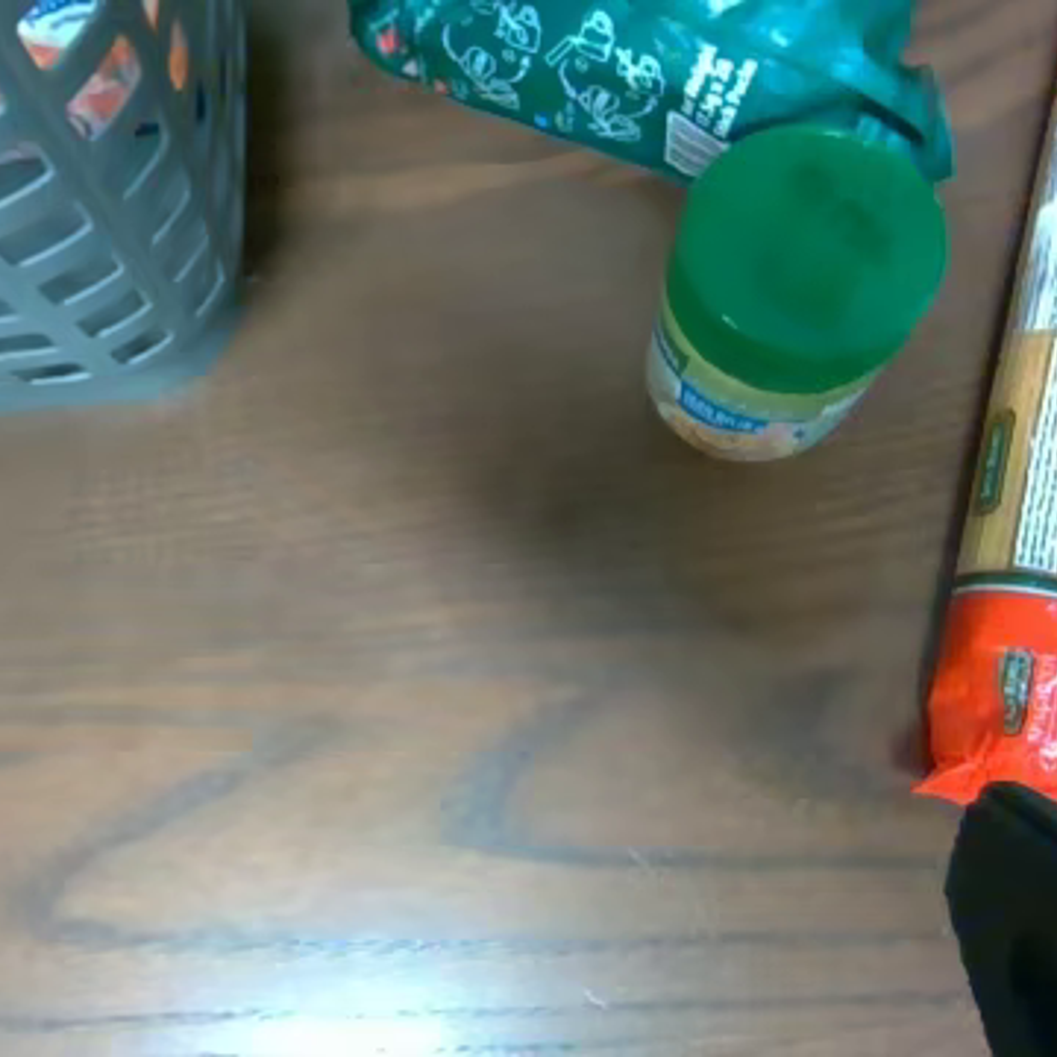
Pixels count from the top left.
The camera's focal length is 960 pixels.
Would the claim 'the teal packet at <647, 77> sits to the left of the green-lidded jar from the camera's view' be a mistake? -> no
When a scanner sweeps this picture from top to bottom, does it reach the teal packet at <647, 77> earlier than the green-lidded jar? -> yes
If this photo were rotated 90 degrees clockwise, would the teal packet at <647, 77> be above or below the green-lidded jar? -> above
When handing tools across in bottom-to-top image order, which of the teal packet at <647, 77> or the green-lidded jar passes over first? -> the green-lidded jar
